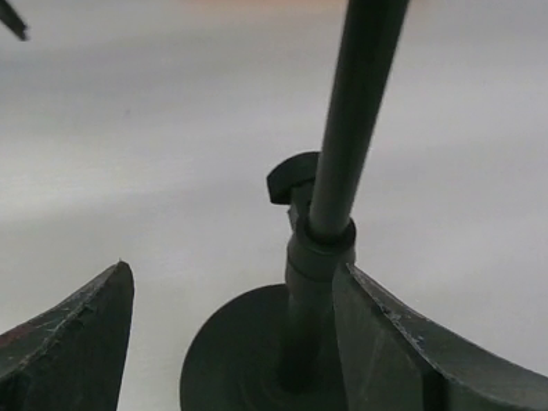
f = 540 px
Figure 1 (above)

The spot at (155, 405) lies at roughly 27.7 cm from the camera.
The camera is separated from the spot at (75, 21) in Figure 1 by 47.0 cm.
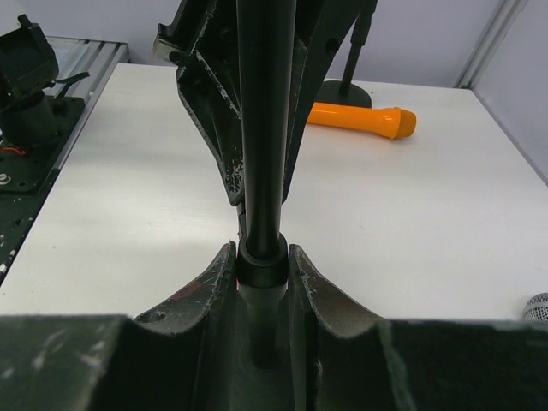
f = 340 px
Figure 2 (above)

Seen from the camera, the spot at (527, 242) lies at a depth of 43.0 cm.
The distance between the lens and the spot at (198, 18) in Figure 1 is 47.4 cm.
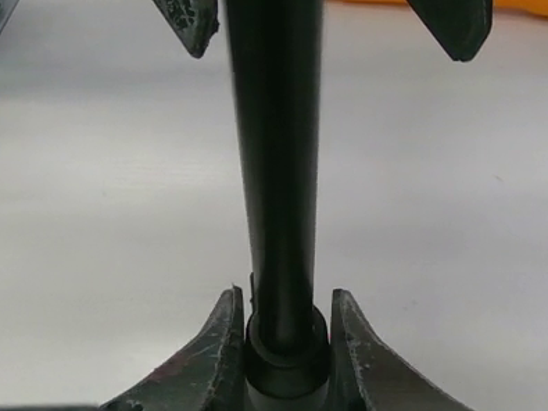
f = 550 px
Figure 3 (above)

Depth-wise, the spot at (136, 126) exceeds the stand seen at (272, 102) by 32.6 cm.
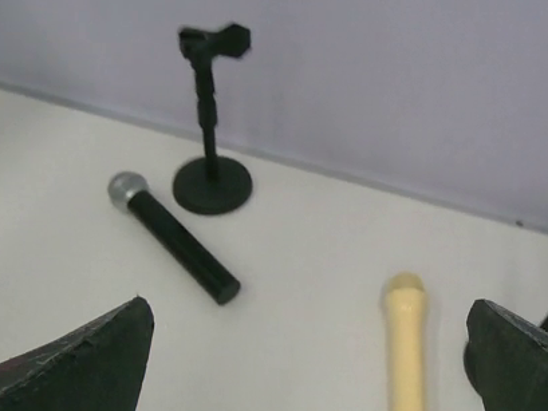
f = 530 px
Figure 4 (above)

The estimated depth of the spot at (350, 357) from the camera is 56.2 cm.
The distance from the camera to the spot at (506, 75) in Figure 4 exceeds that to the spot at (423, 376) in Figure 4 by 9.5 cm.
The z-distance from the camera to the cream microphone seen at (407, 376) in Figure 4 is 51.4 cm.
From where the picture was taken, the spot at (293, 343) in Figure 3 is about 10.6 cm away.
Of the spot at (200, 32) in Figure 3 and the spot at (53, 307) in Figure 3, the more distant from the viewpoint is the spot at (53, 307) in Figure 3.
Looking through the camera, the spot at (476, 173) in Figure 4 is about 71.6 cm away.
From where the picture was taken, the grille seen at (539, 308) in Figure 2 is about 32.7 cm away.
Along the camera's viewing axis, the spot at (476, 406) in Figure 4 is 52.3 cm out.
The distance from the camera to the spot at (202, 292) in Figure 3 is 30.4 cm.
